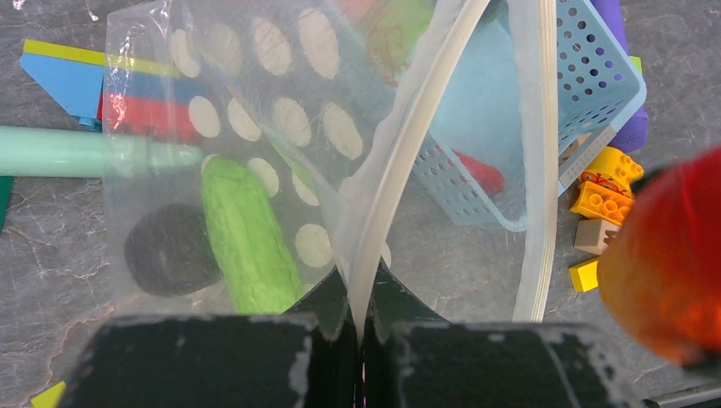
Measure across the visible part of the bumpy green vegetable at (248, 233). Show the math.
Real span: about 4.4 cm
Edges: (211, 248), (277, 223)
Span in the image = sqrt((277 - 211)^2 + (248 - 223)^2) = 71 px
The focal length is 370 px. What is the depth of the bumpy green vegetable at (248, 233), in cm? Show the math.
Distance from the camera = focal length * real span / span in the image = 370 * 4.4 / 71 = 22.9 cm
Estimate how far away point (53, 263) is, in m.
0.26
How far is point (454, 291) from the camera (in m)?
0.34
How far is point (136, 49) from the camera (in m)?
0.28
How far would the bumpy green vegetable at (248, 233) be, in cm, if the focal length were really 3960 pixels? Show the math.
Distance from the camera = focal length * real span / span in the image = 3960 * 4.4 / 71 = 245.4 cm
